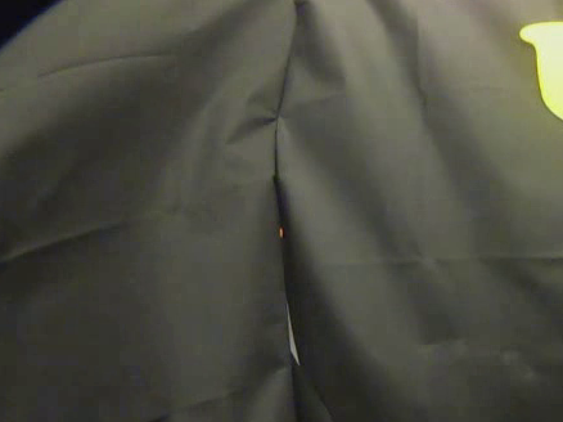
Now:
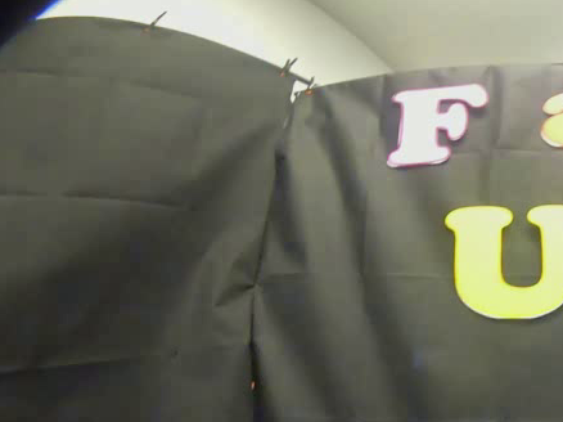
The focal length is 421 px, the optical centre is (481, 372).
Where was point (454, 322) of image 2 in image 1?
[543, 136]
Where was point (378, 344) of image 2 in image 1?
[447, 166]
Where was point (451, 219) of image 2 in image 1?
[527, 32]
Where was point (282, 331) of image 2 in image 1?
[317, 163]
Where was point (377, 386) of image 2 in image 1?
[449, 219]
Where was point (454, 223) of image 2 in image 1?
[531, 36]
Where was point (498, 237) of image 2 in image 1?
out of view
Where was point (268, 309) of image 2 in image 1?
[296, 140]
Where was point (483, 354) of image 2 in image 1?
out of view
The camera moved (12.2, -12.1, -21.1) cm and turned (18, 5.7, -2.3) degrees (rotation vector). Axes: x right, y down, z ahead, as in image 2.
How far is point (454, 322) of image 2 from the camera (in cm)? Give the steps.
Same point in image 1: (543, 136)
Lens distortion: too large to triangulate
Depth ≈ 97.1 cm
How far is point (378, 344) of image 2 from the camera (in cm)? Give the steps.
Same point in image 1: (447, 166)
Lens distortion: too large to triangulate
Depth ≈ 96.1 cm
